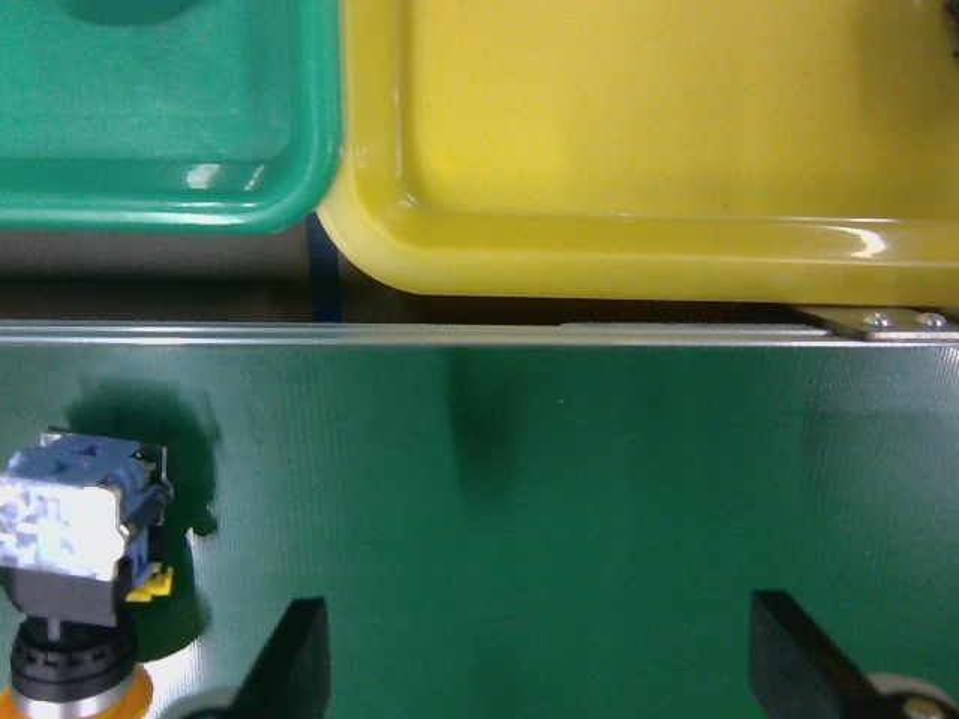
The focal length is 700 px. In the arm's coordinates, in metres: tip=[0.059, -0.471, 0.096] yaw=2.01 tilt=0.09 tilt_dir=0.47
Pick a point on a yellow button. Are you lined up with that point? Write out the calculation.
Yellow button: at (68, 586)
Where the gripper would land: (524, 543)
Gap right in the image ≈ -0.113 m
Gap up in the image ≈ 0.003 m
Image right, in the arm's axes = (cos(yaw), sin(yaw)) = (cos(2.01), sin(2.01)) = (-0.425, 0.905)
Image up, in the arm's axes = (-sin(yaw), cos(yaw)) = (-0.905, -0.425)
Move = gap right × image right + gap up × image up = -0.113 × (-0.425, 0.905) + 0.003 × (-0.905, -0.425) = (0.045, -0.104) m
Target = tip + move = (0.059, -0.471) + (0.045, -0.104) = (0.104, -0.575) m
Distance to move = √(0.045² + (-0.104)²) = 0.113 m
Lined up (within 0.02 m)? 0.113 ≥ 0.02, so no
